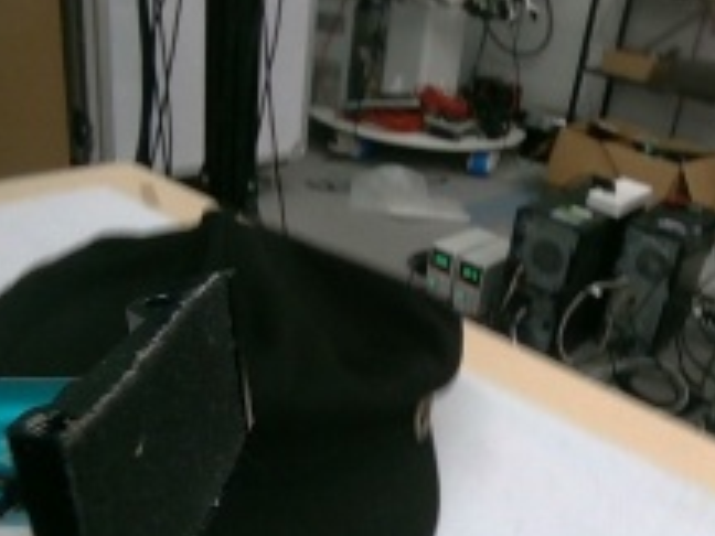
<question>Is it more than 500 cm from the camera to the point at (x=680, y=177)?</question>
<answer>no</answer>
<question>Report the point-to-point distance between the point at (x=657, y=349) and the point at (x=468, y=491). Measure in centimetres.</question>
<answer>about 157.0 cm</answer>
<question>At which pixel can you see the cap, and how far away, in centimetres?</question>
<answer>(x=319, y=382), 29.3 cm</answer>
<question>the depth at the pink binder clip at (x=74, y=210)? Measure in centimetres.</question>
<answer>I don't see any pink binder clip in this image.</answer>
